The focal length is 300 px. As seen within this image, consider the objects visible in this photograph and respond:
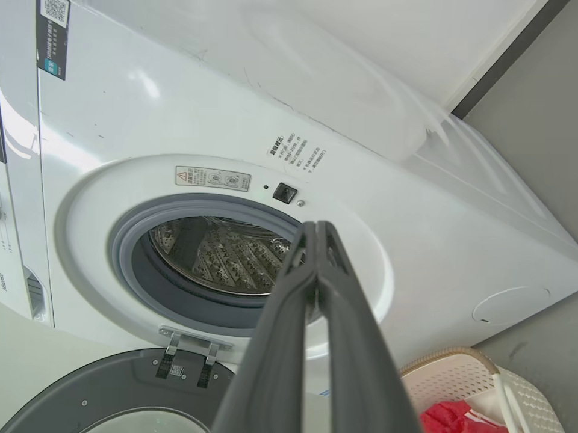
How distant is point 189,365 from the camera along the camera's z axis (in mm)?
568

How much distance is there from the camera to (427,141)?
1.342 ft

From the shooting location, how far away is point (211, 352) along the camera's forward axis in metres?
0.597

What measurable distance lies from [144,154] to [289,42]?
0.266 meters

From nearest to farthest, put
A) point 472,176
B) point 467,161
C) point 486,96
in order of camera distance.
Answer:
point 472,176 < point 467,161 < point 486,96

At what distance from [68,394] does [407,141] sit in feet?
2.124

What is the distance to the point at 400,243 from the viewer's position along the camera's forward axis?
35.3 centimetres

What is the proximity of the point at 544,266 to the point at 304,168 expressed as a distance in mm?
359

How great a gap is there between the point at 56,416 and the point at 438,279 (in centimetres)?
62.0

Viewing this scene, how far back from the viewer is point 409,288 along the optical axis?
1.353 ft

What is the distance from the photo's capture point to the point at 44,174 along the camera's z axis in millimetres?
332

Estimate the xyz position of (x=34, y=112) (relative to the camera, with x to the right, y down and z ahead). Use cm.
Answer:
(-23.8, -9.8, 28.4)

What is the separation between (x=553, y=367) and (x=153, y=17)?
2.243 feet

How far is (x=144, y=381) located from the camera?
53.3 cm

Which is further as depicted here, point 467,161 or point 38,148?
point 467,161

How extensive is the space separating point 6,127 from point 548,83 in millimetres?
934

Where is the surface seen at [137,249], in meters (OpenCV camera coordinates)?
(-0.236, 0.051, 0.479)

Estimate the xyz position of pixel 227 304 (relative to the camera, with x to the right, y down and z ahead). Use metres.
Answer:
(-0.127, 0.182, 0.623)

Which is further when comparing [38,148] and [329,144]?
[38,148]

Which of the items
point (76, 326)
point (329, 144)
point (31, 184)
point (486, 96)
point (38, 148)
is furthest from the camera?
point (486, 96)

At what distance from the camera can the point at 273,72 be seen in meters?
0.297

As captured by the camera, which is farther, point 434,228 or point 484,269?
point 484,269

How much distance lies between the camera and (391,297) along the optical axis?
1.410 ft
